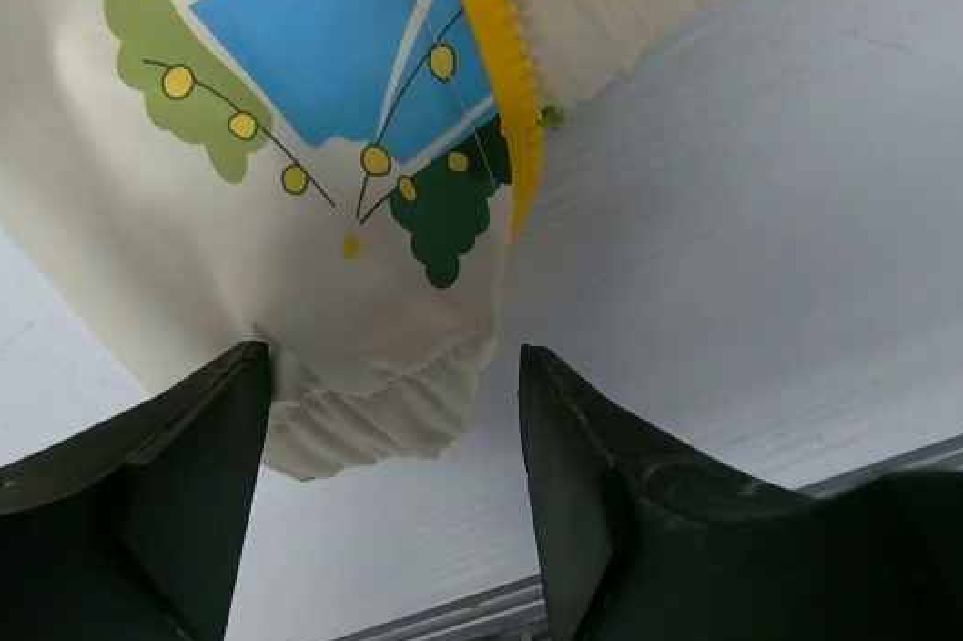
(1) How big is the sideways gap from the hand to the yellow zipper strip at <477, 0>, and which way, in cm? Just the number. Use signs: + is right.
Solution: 1.5
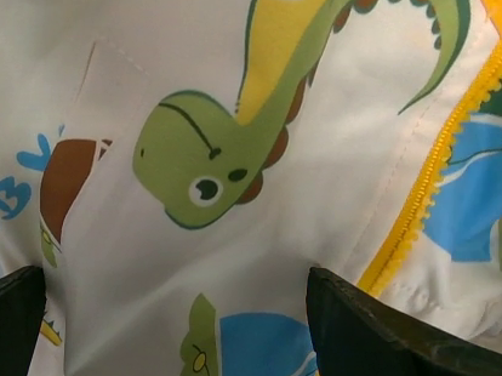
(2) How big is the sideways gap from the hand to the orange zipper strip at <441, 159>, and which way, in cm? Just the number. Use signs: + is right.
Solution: 8.0
